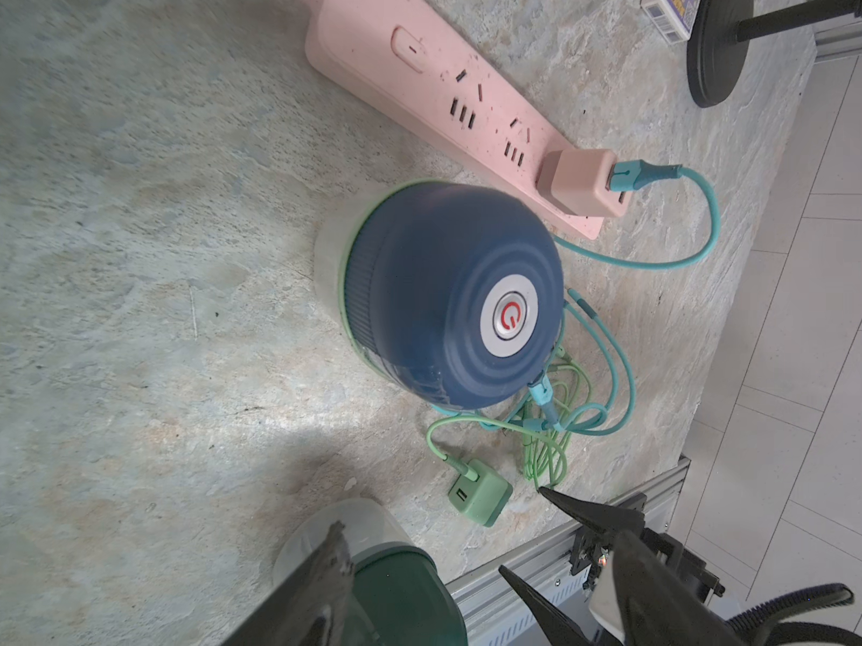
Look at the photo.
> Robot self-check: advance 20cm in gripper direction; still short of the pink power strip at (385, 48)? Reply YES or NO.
NO
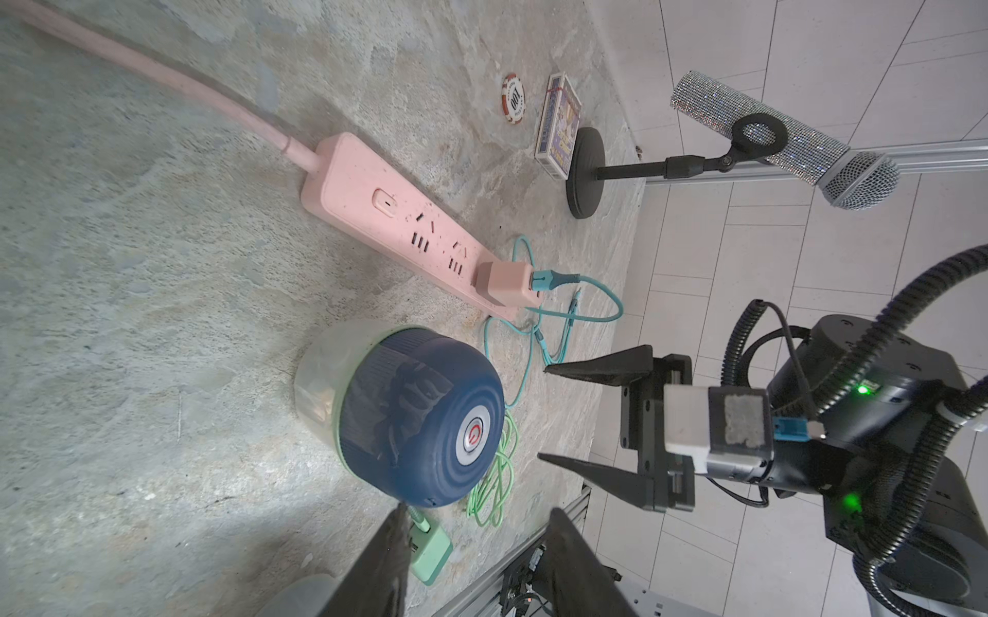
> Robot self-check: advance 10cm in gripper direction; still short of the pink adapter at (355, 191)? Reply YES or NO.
YES
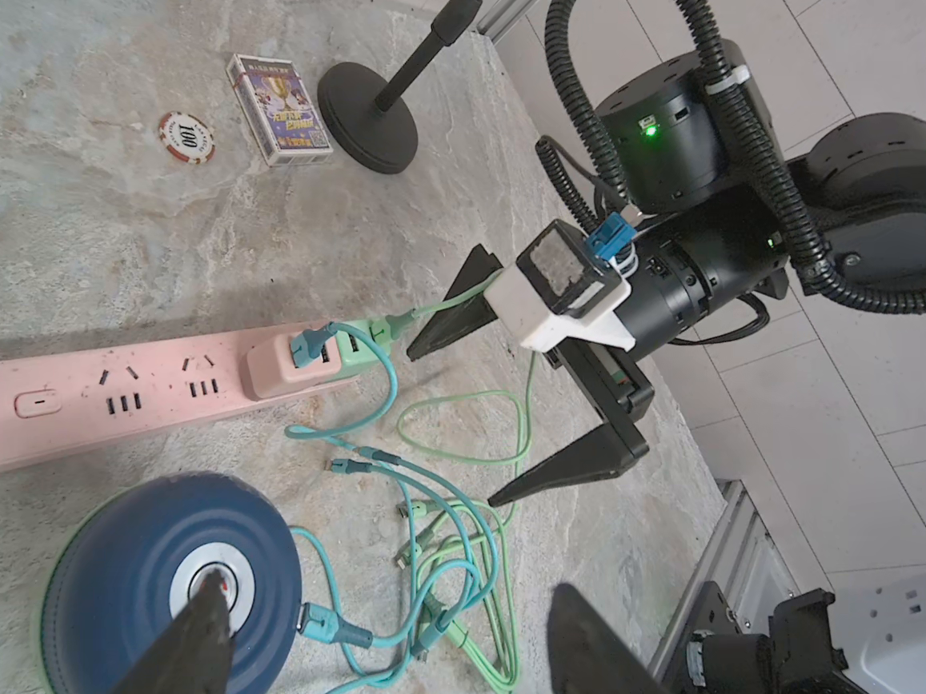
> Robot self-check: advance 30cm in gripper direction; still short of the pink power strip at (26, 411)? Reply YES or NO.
NO
